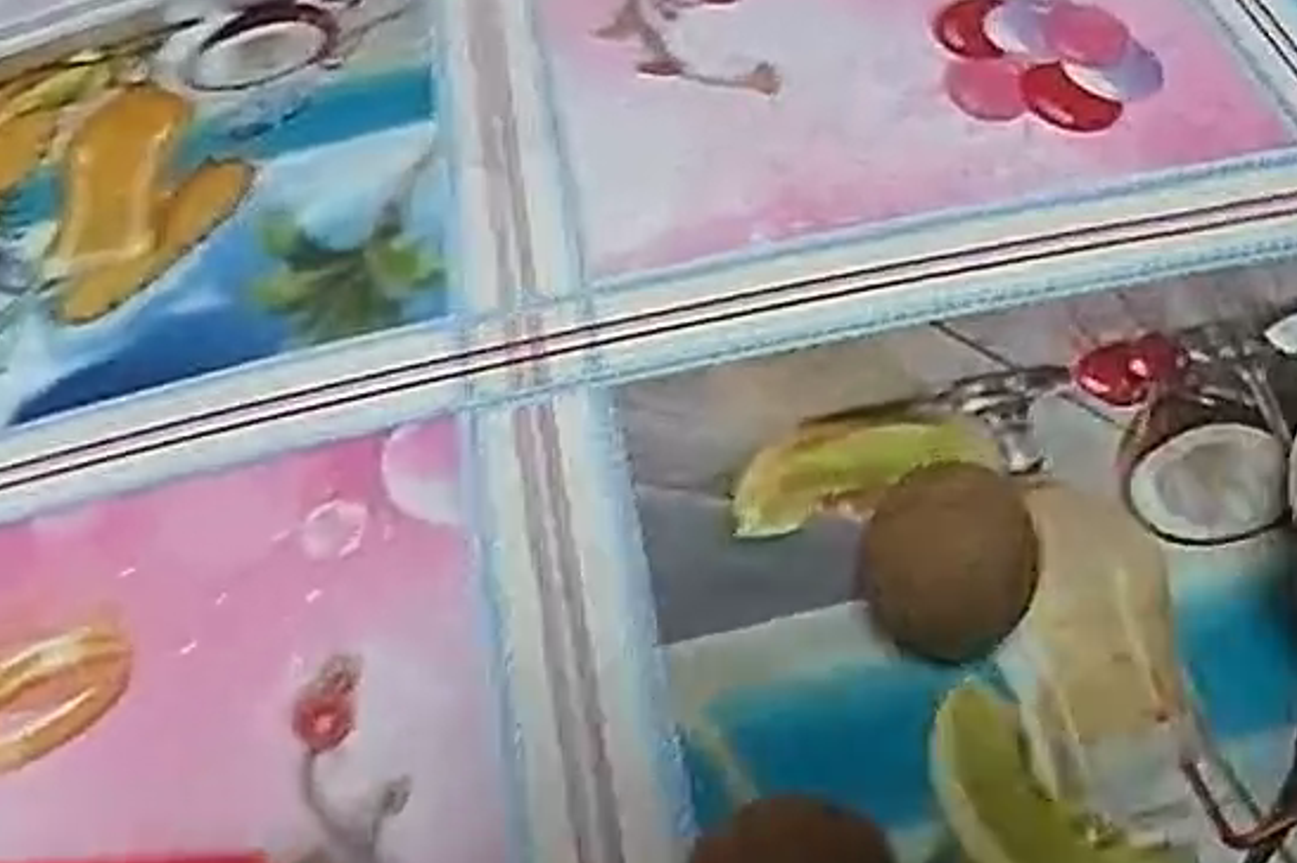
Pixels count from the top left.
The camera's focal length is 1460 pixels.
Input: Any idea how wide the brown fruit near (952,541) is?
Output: Roughly 2.1 cm.
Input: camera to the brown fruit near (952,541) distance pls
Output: Its depth is about 16.8 cm.
